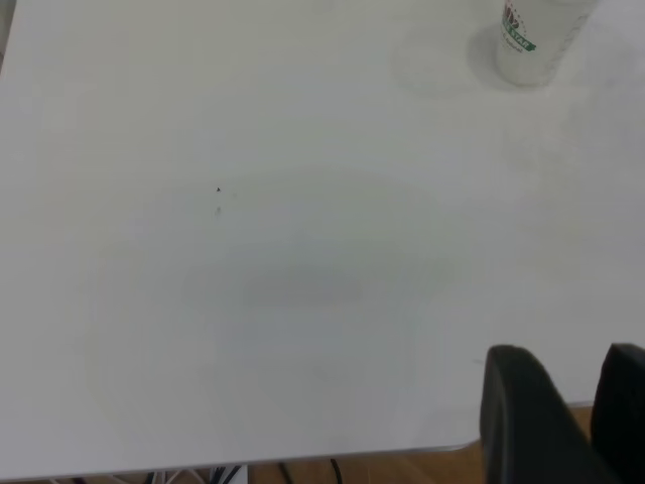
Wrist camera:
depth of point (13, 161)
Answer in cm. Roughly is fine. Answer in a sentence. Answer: The distance from the camera to point (13, 161) is 57 centimetres.
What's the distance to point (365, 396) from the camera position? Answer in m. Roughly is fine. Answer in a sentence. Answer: The camera is separated from point (365, 396) by 0.47 metres.
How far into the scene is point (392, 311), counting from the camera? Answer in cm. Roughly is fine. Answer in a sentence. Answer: The distance between the lens and point (392, 311) is 50 centimetres.
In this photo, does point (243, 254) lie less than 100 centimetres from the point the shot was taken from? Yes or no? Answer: Yes
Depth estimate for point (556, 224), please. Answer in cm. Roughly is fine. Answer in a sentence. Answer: The camera sees point (556, 224) at a depth of 53 centimetres.
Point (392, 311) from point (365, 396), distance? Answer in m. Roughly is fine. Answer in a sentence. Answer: From point (392, 311) to point (365, 396) it is 0.07 metres.
